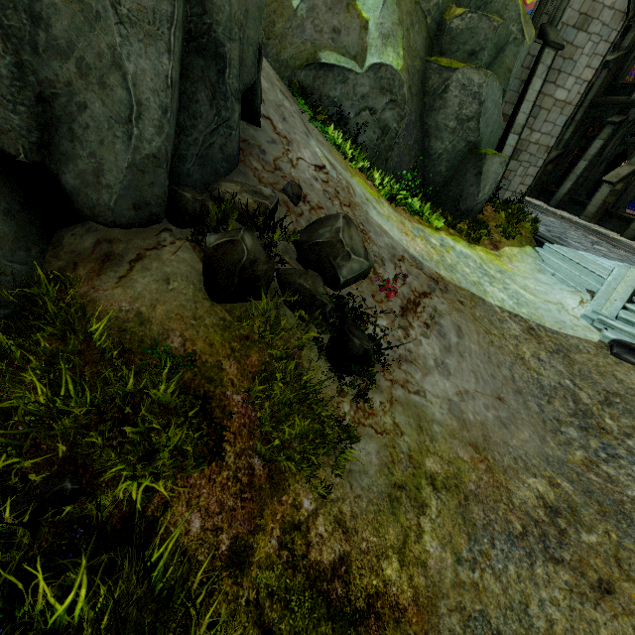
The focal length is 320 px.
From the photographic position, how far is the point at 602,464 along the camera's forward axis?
4.81 meters

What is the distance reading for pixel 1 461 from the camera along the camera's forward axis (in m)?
2.04

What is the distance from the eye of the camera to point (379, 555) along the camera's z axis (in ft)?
9.70

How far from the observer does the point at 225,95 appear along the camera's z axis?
3.96 m

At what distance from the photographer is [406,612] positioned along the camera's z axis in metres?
2.79

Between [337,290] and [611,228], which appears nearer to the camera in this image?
[337,290]

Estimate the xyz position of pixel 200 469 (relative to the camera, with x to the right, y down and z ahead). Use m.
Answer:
(-0.95, 1.24, 2.58)

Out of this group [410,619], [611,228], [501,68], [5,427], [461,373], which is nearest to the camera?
[5,427]

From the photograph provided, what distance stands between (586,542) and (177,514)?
458 cm

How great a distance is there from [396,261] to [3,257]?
5417mm

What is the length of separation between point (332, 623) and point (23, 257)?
4.19m

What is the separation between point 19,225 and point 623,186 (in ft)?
74.3

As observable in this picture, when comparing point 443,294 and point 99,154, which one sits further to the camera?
point 443,294

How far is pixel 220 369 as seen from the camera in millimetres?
3166

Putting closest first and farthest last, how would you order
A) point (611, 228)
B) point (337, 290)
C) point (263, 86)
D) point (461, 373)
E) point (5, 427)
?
point (5, 427) → point (337, 290) → point (461, 373) → point (263, 86) → point (611, 228)

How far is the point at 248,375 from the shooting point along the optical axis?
326 centimetres

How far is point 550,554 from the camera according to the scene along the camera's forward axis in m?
3.55

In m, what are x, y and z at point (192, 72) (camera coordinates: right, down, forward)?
(-1.43, -2.81, 3.65)

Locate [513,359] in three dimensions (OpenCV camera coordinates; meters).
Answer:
(3.79, 0.82, 6.15)

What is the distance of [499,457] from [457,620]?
77.6 inches

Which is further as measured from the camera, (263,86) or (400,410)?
(263,86)

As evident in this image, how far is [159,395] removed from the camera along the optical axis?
2.64 m

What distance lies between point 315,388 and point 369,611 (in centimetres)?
192
